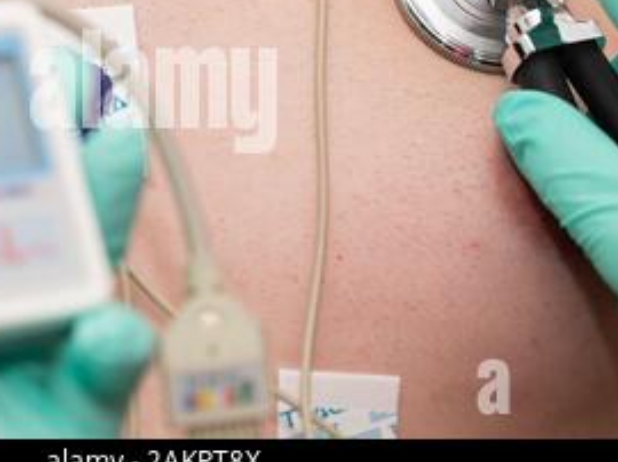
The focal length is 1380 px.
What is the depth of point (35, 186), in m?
0.323
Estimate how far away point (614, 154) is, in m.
0.427
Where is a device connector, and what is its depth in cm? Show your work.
Location: (216, 369)
Edges: (204, 293), (227, 435)
Span in pixels = √((227 − 204)² + (435 − 293)²) = 144 px
Physical span ≈ 3.3 cm
Depth = focal length × physical span / span in pixels = 1380 × 3.3 / 144 = 31.6 cm
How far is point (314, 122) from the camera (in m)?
0.467
